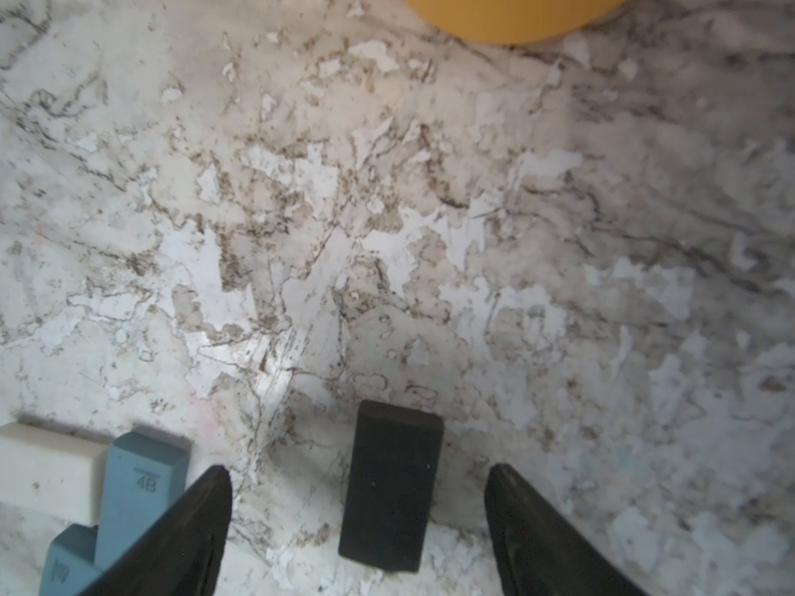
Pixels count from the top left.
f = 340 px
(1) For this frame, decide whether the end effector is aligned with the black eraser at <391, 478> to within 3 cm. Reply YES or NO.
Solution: YES
